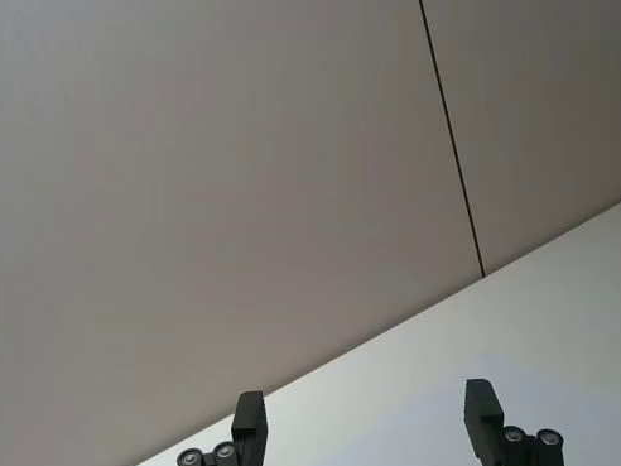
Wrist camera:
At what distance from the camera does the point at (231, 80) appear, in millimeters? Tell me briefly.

Along the camera's viewing axis, the point at (231, 80) is 441 millimeters out.

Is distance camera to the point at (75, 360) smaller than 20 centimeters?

no

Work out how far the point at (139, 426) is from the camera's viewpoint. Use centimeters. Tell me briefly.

The camera is separated from the point at (139, 426) by 45.5 centimeters.

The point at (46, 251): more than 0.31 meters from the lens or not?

yes

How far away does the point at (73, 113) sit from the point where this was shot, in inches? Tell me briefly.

Looking through the camera, the point at (73, 113) is about 15.6 inches away.

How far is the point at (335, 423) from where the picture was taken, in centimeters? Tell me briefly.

The point at (335, 423) is at a depth of 37.1 centimeters.

